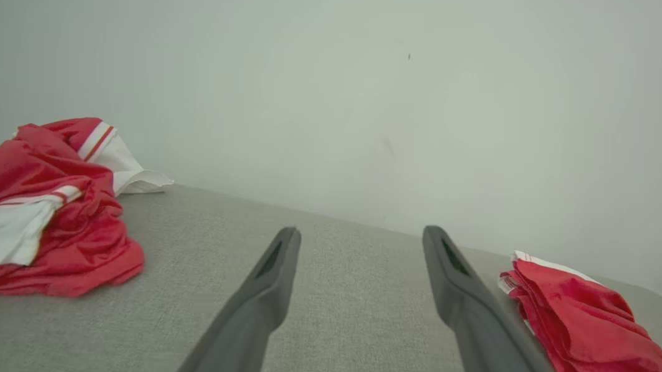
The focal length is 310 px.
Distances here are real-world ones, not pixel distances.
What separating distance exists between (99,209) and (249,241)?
126 millimetres

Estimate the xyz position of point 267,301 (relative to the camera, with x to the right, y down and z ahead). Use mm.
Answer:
(-16, 29, 78)

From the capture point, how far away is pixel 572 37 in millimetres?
503

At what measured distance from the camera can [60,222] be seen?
8.89 inches

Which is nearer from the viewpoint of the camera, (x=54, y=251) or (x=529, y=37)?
(x=54, y=251)

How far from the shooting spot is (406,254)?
1.203ft

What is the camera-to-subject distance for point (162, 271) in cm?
25.4

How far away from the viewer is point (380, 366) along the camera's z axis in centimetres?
21.4

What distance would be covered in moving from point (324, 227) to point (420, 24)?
14.59 inches

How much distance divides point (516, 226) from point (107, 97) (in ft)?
2.722

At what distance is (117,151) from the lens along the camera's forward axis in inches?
13.87

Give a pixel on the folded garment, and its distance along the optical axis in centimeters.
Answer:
[585,323], 24.2 centimeters

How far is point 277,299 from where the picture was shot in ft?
0.264

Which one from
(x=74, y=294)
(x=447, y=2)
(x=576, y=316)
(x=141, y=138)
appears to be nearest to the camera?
(x=74, y=294)

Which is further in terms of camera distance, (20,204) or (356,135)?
(356,135)

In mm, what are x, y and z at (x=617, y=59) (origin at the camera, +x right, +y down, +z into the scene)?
(523, -233, 515)

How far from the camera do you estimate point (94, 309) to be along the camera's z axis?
21.1 cm

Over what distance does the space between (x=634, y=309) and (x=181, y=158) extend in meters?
0.767
